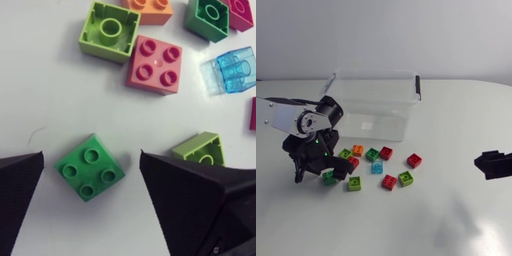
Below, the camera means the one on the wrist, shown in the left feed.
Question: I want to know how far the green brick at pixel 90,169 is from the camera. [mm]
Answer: about 110 mm

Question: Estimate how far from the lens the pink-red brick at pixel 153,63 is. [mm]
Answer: about 106 mm

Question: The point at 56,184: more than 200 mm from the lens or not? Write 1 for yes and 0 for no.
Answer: 0

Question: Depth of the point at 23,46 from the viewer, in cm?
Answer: about 10.5 cm

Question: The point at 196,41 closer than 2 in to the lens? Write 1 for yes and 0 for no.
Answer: 0

